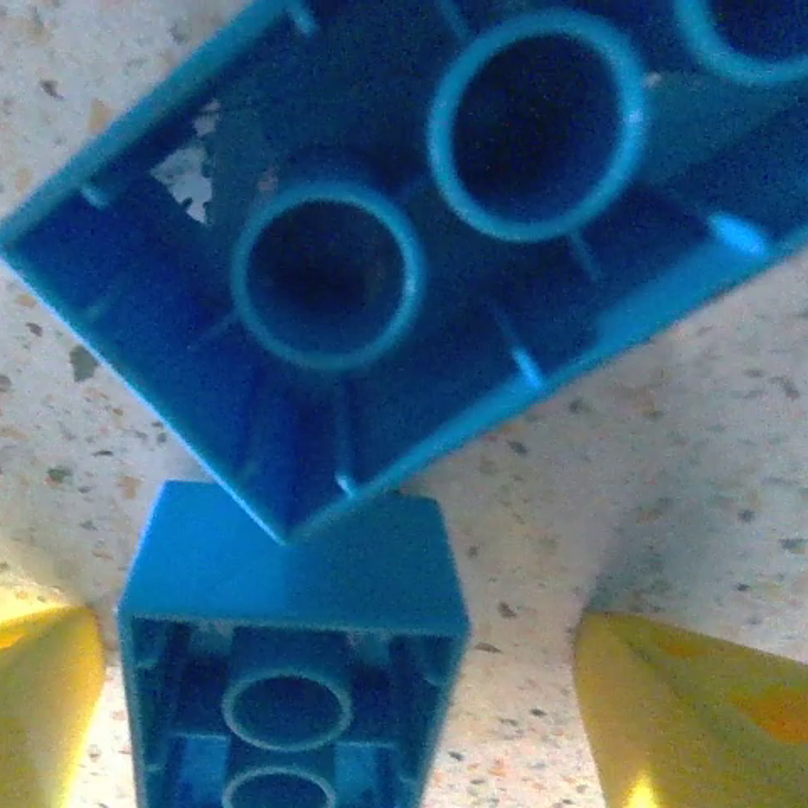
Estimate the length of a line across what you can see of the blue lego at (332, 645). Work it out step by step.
Physical span ≈ 3.1 cm
Edge pixels: (122, 645), (465, 645)
Span in the image = 465 − 122 = 343 px
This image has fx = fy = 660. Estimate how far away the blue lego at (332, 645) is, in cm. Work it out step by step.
Distance from the camera = focal length × physical span / span in the image = 660 × 3.1 / 343 = 6.0 cm
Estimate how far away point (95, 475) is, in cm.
7.9
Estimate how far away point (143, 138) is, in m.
0.040
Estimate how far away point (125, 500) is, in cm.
8.1
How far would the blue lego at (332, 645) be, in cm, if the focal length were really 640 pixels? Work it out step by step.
Distance from the camera = focal length × physical span / span in the image = 640 × 3.1 / 343 = 5.8 cm
